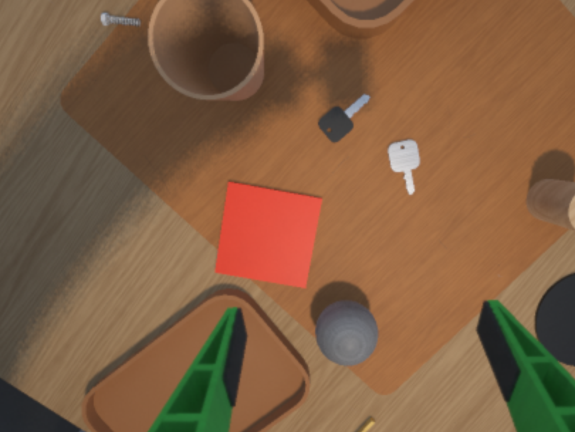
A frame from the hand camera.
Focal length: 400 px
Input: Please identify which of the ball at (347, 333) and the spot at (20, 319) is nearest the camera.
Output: the ball at (347, 333)
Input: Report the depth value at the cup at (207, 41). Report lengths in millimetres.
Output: 344 millimeters
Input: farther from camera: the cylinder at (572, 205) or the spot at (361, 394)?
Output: the spot at (361, 394)
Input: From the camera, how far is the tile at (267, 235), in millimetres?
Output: 392 millimeters
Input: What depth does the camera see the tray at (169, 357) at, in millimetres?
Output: 421 millimeters
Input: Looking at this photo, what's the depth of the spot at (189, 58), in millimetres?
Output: 327 millimeters
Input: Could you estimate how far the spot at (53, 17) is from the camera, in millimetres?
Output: 374 millimeters
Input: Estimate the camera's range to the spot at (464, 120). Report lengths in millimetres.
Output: 367 millimeters
